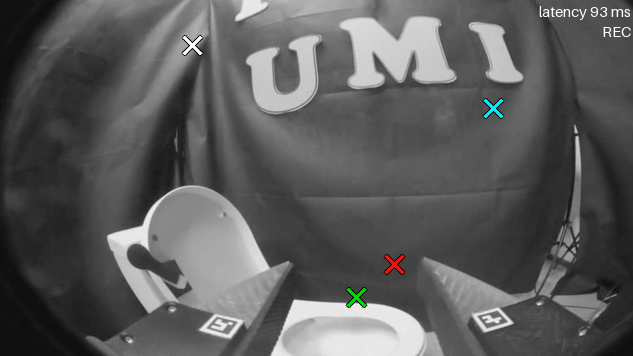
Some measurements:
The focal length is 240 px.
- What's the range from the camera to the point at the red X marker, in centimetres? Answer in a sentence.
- Relative to the camera, the point at the red X marker sits at a depth of 73.0 centimeters.
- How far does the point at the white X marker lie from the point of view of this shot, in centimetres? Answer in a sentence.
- From the look of it, the point at the white X marker is 78.3 centimeters from the camera.
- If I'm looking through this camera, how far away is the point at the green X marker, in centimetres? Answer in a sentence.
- The point at the green X marker appears at a camera distance of 79.1 centimeters.
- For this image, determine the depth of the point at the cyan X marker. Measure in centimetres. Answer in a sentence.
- The point at the cyan X marker lies at roughly 58.0 centimeters from the camera.
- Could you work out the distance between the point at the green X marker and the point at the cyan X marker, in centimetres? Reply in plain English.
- Straight-line distance, the point at the green X marker to the point at the cyan X marker: 91.8 centimeters.
